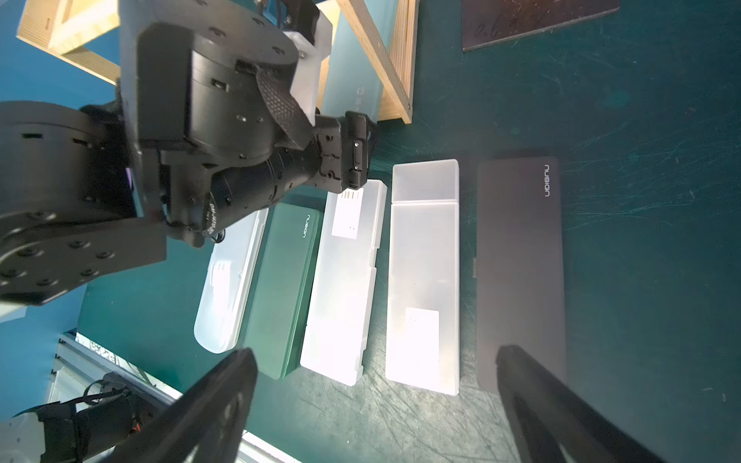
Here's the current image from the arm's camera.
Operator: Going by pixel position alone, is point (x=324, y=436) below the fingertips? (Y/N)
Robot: Y
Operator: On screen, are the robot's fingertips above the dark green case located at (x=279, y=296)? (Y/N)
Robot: N
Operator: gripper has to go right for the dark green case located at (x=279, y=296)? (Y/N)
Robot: N
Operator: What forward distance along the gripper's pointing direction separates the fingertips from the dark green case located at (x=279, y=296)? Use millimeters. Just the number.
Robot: 195
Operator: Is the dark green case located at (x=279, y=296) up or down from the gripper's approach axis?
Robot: down
